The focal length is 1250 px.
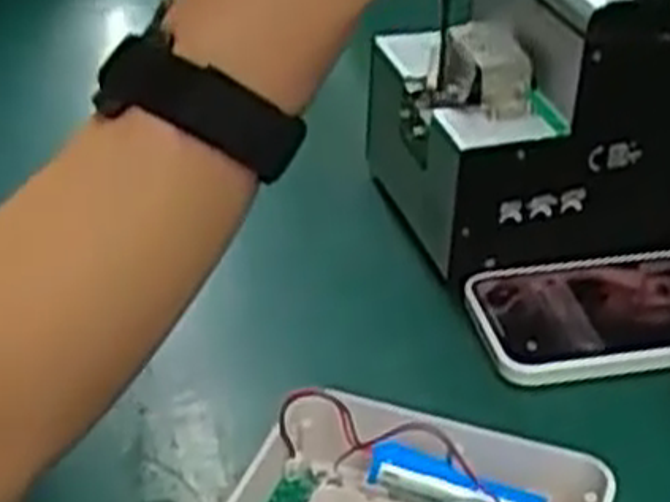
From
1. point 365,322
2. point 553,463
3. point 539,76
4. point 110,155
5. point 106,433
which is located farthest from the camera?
point 365,322

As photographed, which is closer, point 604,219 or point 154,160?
point 154,160

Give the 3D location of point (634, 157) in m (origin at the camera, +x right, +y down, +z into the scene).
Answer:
(0.143, -0.045, 0.596)

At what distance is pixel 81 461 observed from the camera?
0.506 meters

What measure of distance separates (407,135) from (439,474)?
213mm

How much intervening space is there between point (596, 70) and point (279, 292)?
0.705ft

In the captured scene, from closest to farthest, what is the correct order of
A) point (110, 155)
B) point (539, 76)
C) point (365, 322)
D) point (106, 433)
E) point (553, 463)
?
point (110, 155)
point (553, 463)
point (106, 433)
point (539, 76)
point (365, 322)

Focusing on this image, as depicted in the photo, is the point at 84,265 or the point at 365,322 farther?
the point at 365,322

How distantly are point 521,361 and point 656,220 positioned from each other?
12.6 centimetres

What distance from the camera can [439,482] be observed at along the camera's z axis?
460mm

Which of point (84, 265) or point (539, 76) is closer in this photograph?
point (84, 265)

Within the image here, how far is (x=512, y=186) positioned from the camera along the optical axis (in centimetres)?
58.5

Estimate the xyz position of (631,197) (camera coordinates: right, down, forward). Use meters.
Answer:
(0.146, -0.026, 0.610)

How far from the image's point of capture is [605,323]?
1.871ft

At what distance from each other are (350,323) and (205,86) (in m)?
0.287

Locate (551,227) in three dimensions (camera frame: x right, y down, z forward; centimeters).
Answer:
(10.6, -1.2, 60.6)

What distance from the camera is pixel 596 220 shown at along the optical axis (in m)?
0.614

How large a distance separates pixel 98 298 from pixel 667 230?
322 mm

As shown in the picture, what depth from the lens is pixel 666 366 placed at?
563 millimetres

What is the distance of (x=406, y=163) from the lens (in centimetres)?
63.8

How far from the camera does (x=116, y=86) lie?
16.42 inches

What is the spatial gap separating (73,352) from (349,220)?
0.235 metres

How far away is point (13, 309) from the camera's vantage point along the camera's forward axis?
0.425m
